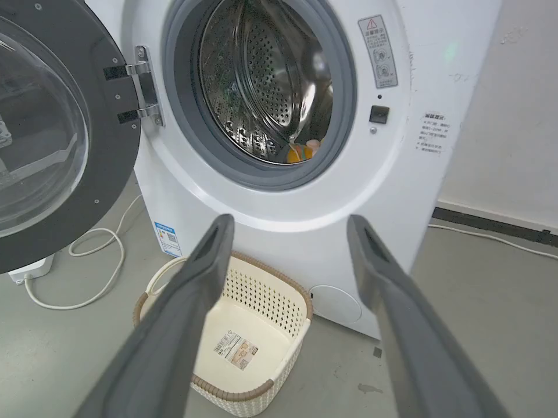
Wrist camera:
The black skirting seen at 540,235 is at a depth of 83.4 centimeters.
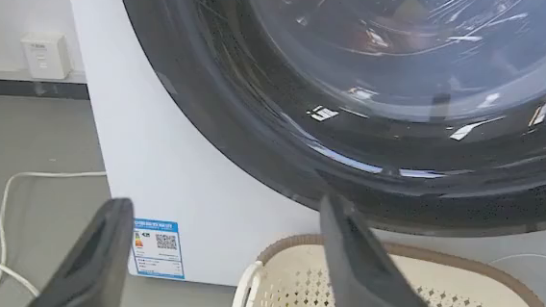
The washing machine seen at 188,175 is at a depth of 54.0 centimeters.
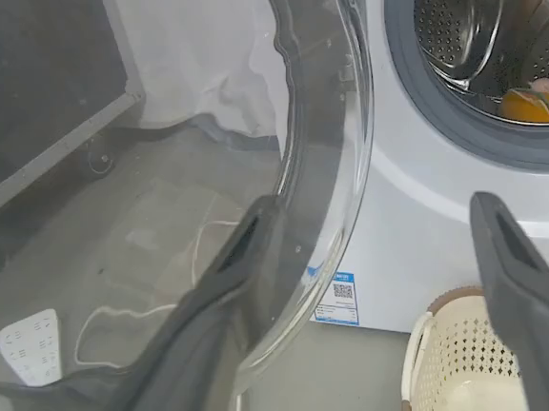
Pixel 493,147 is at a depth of 47.9 centimeters.
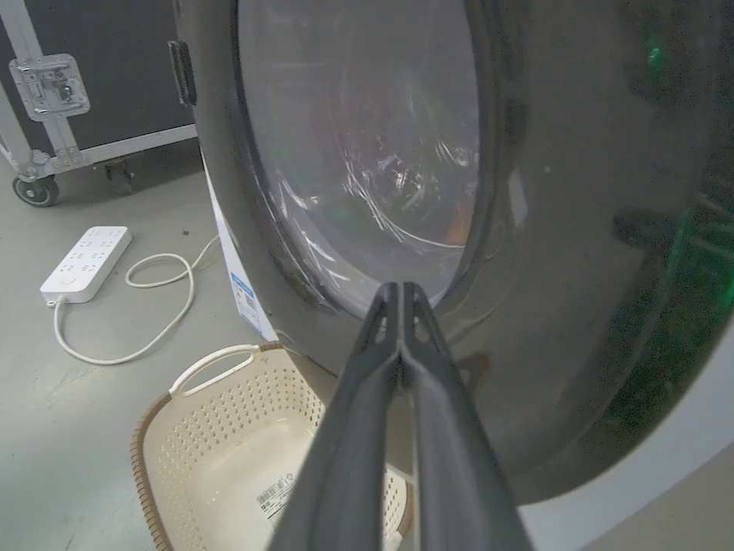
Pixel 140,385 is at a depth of 65.8 centimeters.
